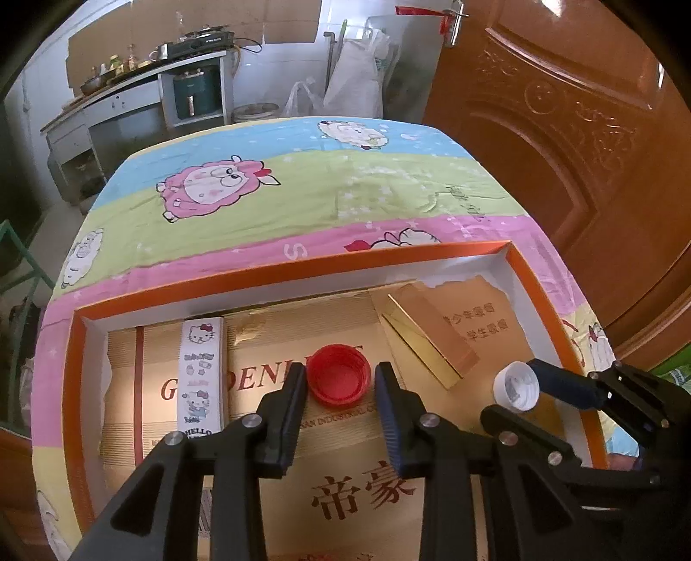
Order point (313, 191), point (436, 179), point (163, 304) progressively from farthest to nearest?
point (436, 179)
point (313, 191)
point (163, 304)

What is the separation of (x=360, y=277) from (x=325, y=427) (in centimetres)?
8.5

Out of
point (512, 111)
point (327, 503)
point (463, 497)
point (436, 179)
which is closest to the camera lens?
point (463, 497)

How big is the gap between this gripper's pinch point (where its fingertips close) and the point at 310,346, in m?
0.02

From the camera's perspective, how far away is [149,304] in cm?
11.8

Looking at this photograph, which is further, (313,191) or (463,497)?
(313,191)

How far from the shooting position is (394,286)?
0.17 meters

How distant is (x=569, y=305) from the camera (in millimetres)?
190

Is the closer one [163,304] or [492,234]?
[163,304]

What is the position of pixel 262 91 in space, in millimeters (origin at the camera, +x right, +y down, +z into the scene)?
(-517, -1341, 1238)

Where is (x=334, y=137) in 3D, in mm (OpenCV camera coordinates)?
(-11, -208, 291)

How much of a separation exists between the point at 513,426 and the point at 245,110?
5.971ft

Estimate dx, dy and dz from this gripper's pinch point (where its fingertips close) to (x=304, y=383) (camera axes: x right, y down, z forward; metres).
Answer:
(-0.017, 0.001, -0.021)

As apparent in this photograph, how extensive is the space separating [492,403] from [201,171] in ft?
1.07

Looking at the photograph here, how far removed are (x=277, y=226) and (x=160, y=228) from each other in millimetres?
107

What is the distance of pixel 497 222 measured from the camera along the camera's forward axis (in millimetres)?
238

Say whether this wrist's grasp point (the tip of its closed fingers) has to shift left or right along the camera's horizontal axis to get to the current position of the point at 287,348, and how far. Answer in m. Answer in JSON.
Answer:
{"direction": "left", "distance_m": 0.029}

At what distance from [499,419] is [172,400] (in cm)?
16.8

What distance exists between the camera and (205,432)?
0.313 ft

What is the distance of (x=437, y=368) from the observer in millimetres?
130

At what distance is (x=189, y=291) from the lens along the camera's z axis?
122mm

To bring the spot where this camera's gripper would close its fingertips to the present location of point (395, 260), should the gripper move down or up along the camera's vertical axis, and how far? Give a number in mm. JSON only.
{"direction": "up", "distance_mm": 59}

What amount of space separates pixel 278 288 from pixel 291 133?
26.1 centimetres

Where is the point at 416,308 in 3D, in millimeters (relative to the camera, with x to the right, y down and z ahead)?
(40, 4, 139)

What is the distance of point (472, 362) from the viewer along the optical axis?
0.396 ft

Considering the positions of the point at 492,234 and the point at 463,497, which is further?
the point at 492,234

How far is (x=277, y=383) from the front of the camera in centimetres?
12.6
